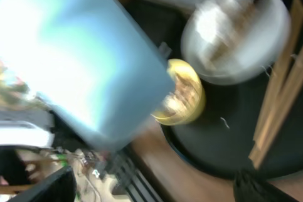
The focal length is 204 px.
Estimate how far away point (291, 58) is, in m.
0.32
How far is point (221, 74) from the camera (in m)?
0.38
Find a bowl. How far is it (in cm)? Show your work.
Pixel: (183, 93)
Edge pixels: (173, 125), (191, 66)
Apparent size = sqrt((191 - 173)**2 + (125 - 66)**2) = 62 px
Actual size ~ 11.8 cm
Depth = focal length * actual size / apparent size = 204 * 11.8 / 62 = 38.8 cm
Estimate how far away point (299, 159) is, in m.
0.28
